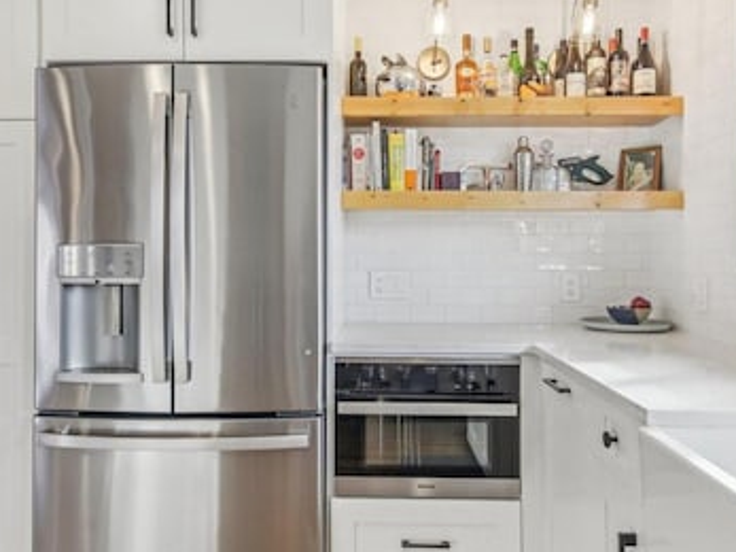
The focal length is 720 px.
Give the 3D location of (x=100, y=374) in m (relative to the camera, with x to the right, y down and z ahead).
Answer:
(-0.84, 0.31, 2.29)

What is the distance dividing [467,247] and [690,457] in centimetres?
208

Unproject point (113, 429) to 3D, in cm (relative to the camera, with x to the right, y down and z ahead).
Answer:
(-80, 49, 230)

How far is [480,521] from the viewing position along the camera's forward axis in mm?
2401

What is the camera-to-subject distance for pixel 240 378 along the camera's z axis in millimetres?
2292

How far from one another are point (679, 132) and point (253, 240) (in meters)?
1.82

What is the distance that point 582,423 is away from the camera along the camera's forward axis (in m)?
1.88

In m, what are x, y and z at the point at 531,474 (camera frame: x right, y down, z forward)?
(0.54, 0.66, 2.38)

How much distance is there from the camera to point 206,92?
2.30m

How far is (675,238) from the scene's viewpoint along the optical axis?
2.95 meters

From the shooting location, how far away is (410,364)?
2410 millimetres

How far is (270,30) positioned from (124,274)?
927 millimetres

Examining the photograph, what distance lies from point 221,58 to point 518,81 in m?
1.24

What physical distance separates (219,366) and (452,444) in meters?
0.82

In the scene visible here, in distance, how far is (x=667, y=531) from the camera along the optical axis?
1216mm

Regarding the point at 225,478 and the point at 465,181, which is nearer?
the point at 225,478

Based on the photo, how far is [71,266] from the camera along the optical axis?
2283 mm

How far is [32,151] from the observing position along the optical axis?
2457 mm

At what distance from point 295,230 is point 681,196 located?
1614 millimetres

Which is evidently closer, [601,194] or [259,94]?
[259,94]

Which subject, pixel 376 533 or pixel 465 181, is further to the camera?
pixel 465 181
